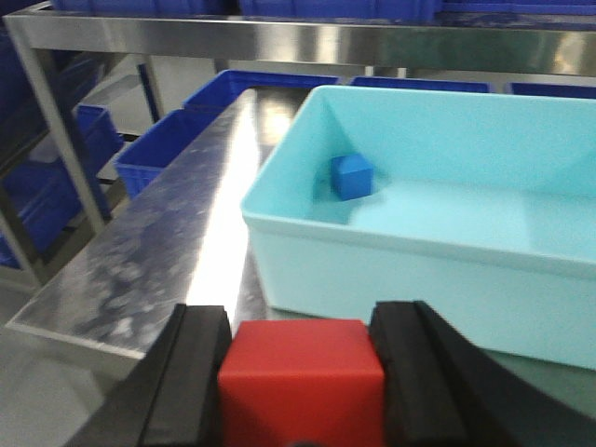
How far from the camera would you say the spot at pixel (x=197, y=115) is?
Maybe 1292 mm.
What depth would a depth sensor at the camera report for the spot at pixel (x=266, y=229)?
Approximately 318 mm.
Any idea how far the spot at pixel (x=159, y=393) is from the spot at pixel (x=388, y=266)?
Around 235 mm, point to point.
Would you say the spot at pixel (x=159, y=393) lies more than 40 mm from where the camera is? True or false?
true
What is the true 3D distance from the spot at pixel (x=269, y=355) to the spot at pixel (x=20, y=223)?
My estimate is 1336 mm.
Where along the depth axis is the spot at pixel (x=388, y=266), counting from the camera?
That's 301 mm.
